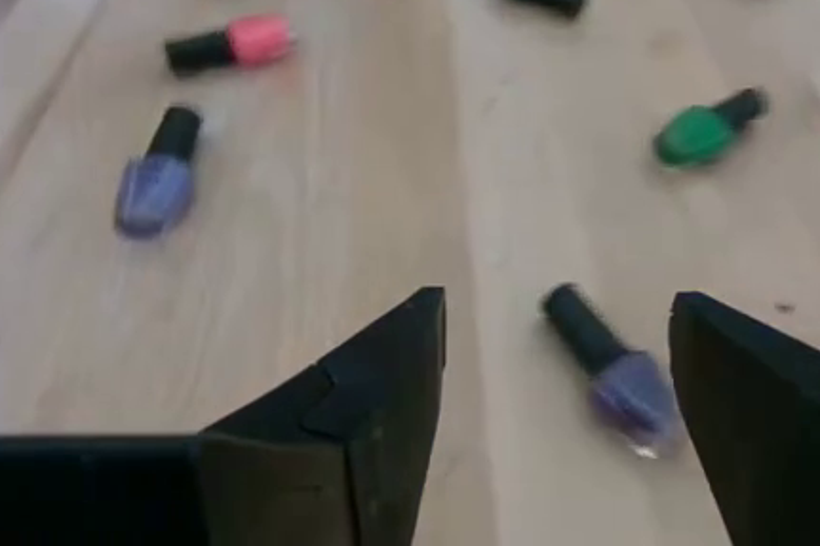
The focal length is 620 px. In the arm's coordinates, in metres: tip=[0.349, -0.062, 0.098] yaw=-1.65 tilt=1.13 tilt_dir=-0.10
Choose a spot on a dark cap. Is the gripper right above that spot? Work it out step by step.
Dark cap: at (175, 136)
Where the gripper would land: (509, 503)
Gap right in the image ≈ -0.138 m
Gap up in the image ≈ 0.133 m
Image right, in the arm's axes = (cos(yaw), sin(yaw)) = (cos(-1.65), sin(-1.65)) = (-0.079, -0.997)
Image up, in the arm's axes = (-sin(yaw), cos(yaw)) = (0.997, -0.079)
Move = gap right · image right + gap up · image up = -0.138 · (-0.079, -0.997) + 0.133 · (0.997, -0.079) = (0.144, 0.127) m
New position = tip + move = (0.349, -0.062) + (0.144, 0.127) = (0.493, 0.065) m
Distance to move = √(0.144² + 0.127²) = 0.192 m
Lined up (within 0.02 m)? 0.192 ≥ 0.02, so no
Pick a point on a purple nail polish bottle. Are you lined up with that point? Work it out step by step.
Purple nail polish bottle: at (155, 200)
Where the gripper would land: (509, 503)
Gap right in the image ≈ -0.134 m
Gap up in the image ≈ 0.099 m
Image right, in the arm's axes = (cos(yaw), sin(yaw)) = (cos(-1.65), sin(-1.65)) = (-0.079, -0.997)
Image up, in the arm's axes = (-sin(yaw), cos(yaw)) = (0.997, -0.079)
Move = gap right · image right + gap up · image up = -0.134 · (-0.079, -0.997) + 0.099 · (0.997, -0.079) = (0.109, 0.126) m
New position = tip + move = (0.349, -0.062) + (0.109, 0.126) = (0.458, 0.064) m
Distance to move = √(0.109² + 0.126²) = 0.167 m
Lined up (within 0.02 m)? 0.167 ≥ 0.02, so no
